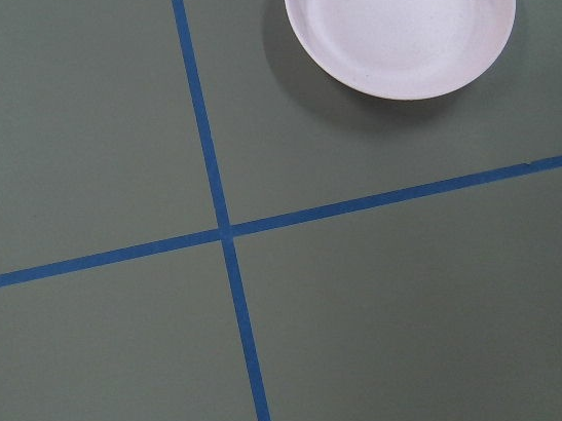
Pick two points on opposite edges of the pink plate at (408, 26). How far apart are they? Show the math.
Real size ≈ 18.7 cm
Edges: (292, 25), (512, 25)
Size in pixels = 512 − 292 = 220 px
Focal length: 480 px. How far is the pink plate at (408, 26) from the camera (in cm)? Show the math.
Distance = focal length × real size / size in pixels = 480 × 18.7 / 220 = 40.8 cm
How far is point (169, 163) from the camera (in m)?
0.410
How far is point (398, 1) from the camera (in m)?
0.429
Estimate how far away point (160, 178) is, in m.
0.408
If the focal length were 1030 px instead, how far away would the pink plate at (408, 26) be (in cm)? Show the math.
Distance = focal length × real size / size in pixels = 1030 × 18.7 / 220 = 87.5 cm
